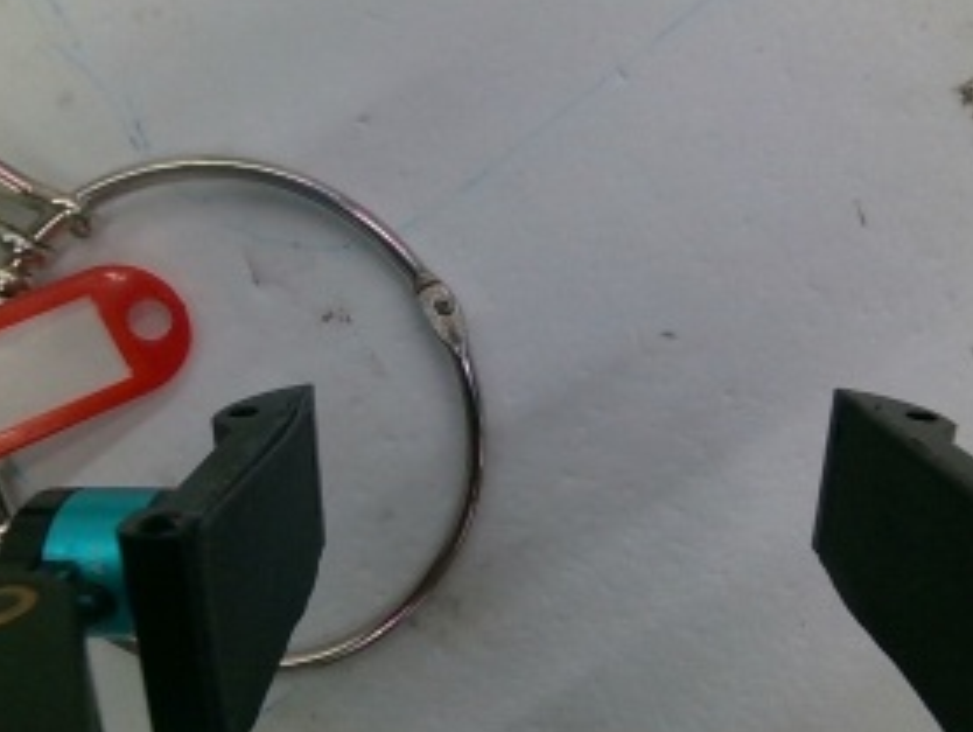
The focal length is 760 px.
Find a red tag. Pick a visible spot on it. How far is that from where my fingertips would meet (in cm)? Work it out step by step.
Where the fingertips would meet: pixel (561, 449), depth ≈ 11.4 cm
Red tag: pixel (47, 358), depth ≈ 11.9 cm
Forward = object depth - fingertip depth = 11.9 - 11.4 = 0.5 cm
Right of the fingertips ≈ -8.0 cm
Down from the fingertips ≈ -1.4 cm
Total distance = √(forward² + right² + down²) = √(0.5² + (-8.0)² + (-1.4)²) = 8.1 cm
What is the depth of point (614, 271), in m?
0.128
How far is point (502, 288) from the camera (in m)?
0.128
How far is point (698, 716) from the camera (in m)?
0.137
